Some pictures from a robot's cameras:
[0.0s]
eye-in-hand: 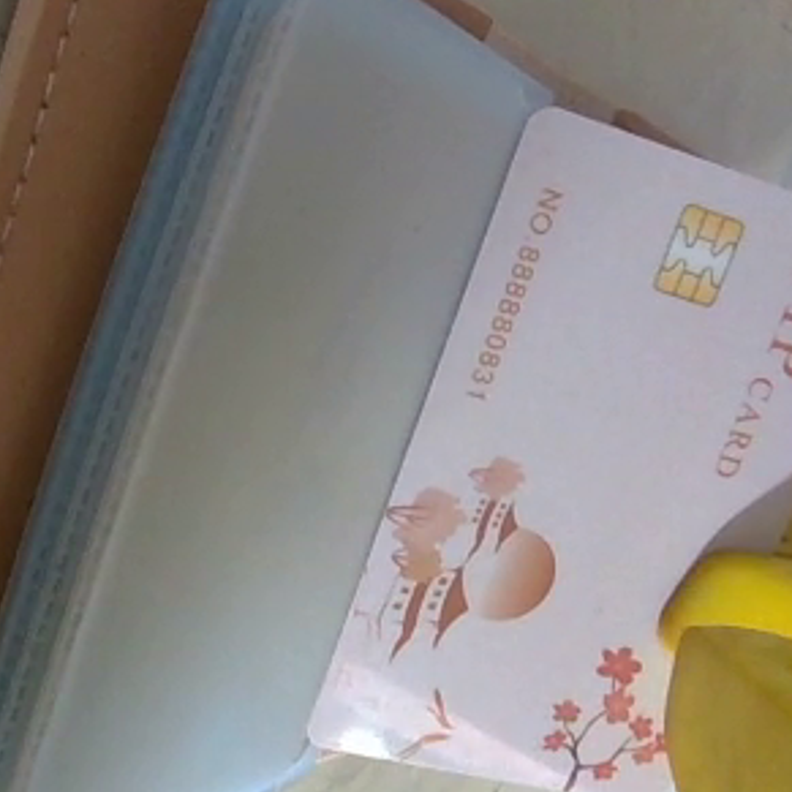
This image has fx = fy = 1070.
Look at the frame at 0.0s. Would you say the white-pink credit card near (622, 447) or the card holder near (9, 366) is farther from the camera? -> the white-pink credit card
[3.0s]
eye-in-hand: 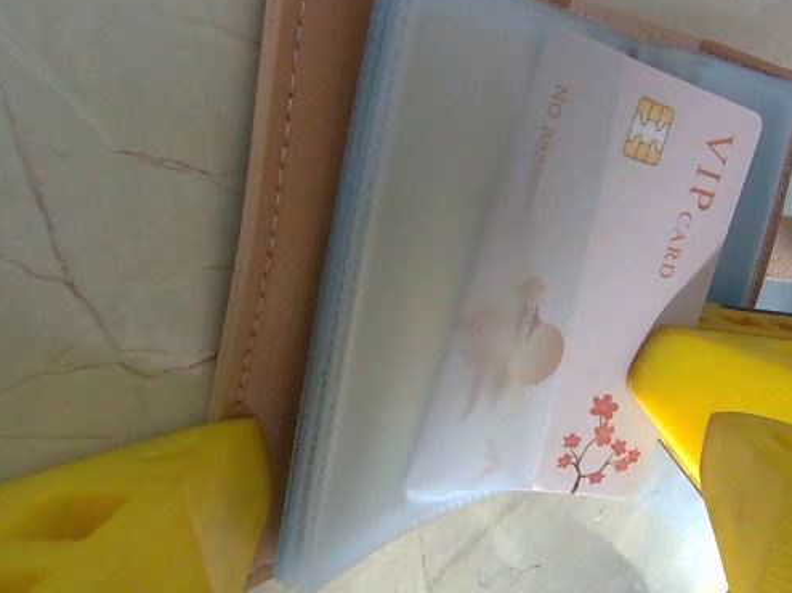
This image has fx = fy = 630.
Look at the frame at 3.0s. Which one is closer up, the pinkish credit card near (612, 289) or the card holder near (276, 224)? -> the card holder
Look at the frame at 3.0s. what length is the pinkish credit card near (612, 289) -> 8.7 cm
